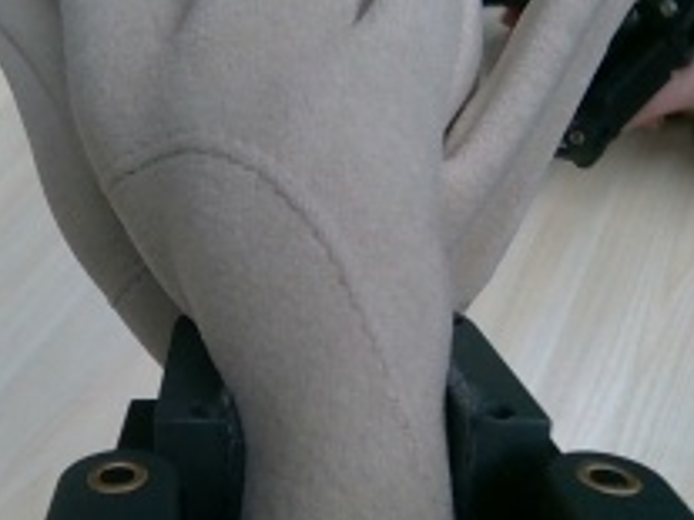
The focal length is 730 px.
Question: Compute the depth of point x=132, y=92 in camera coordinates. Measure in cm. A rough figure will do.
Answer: about 9 centimetres

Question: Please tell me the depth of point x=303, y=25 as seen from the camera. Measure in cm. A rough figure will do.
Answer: about 9 centimetres

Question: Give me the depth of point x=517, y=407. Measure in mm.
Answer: about 83 millimetres

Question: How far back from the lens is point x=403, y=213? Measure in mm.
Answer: about 91 millimetres

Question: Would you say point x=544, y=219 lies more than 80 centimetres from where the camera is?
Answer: no

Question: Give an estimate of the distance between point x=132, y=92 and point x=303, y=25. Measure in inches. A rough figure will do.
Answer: about 1 inch

